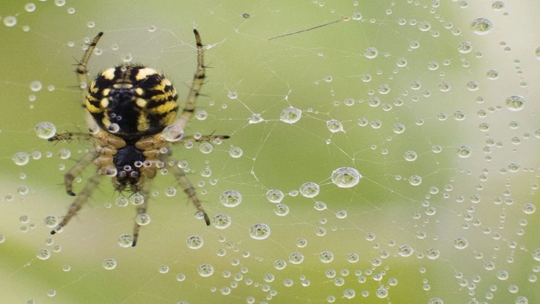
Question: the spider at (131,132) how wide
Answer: 1.0 centimetres

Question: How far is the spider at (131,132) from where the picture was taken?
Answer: 3.8 centimetres

